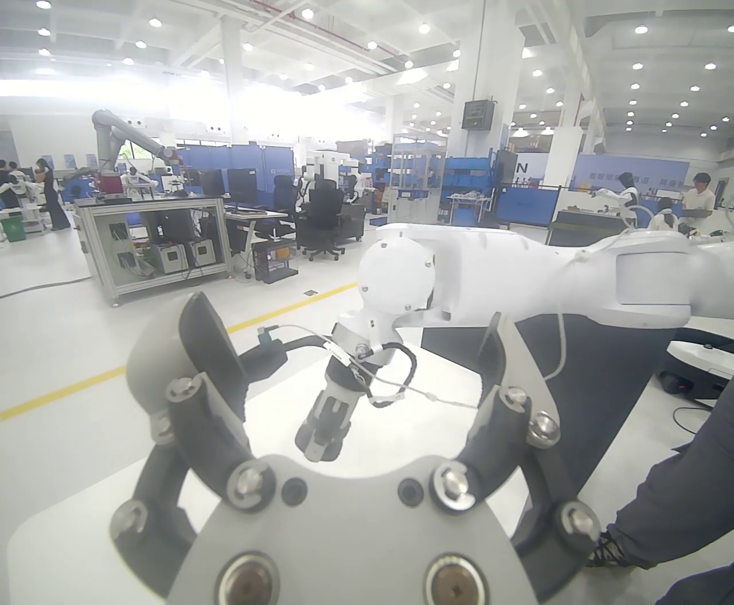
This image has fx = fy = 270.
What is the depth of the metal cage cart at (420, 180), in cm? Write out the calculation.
Actual size ≈ 112.3 cm
Opposite edges: (390, 177), (441, 183)
Size in the image = √((441 - 390)² + (183 - 177)²) = 51 px
Depth = focal length · actual size / size in the image = 270 · 112.3 / 51 = 594.5 cm
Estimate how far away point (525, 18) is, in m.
4.608
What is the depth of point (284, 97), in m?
6.268
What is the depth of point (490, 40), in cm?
494.2
